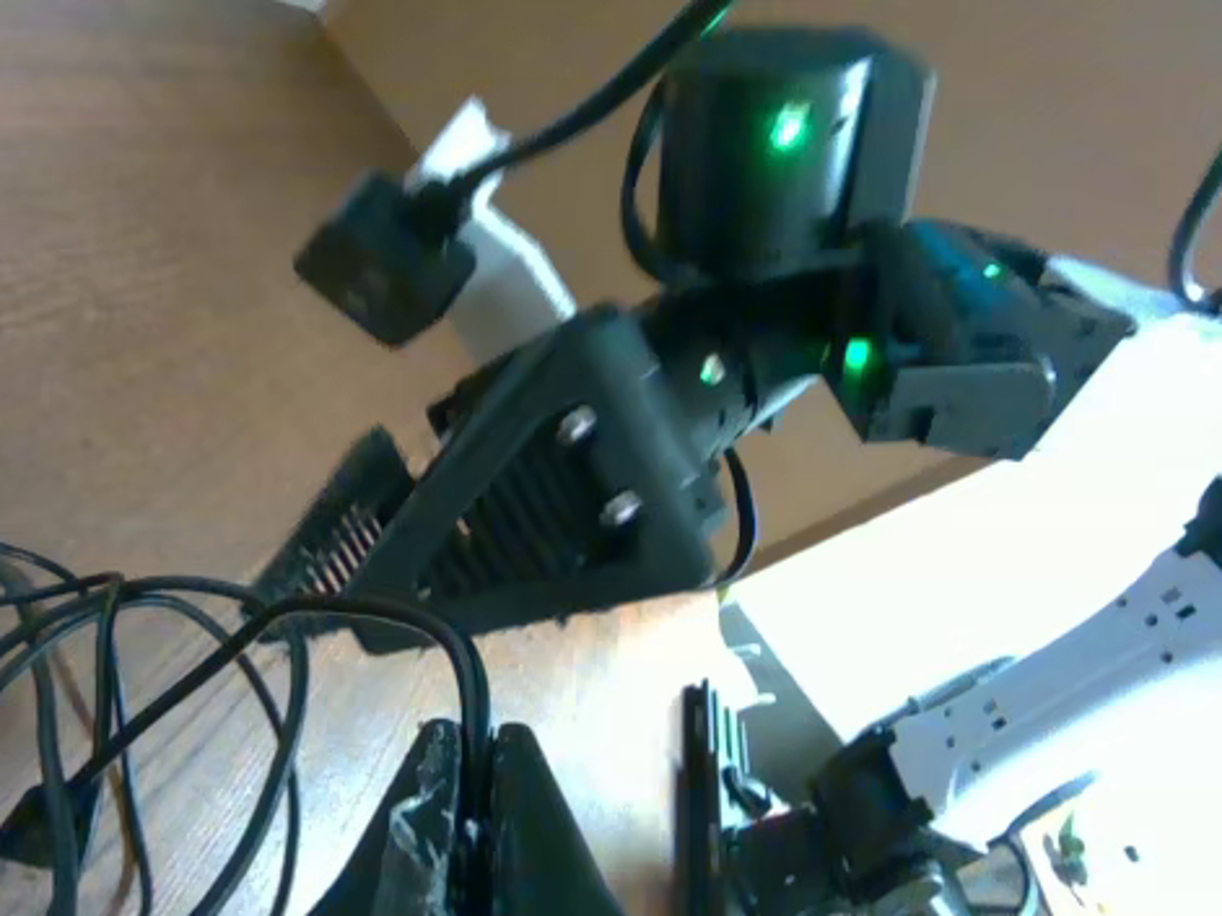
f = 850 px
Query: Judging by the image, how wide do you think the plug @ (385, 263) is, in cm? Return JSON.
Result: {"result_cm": 3.8}
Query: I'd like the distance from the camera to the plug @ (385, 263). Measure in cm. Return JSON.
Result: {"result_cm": 23.1}
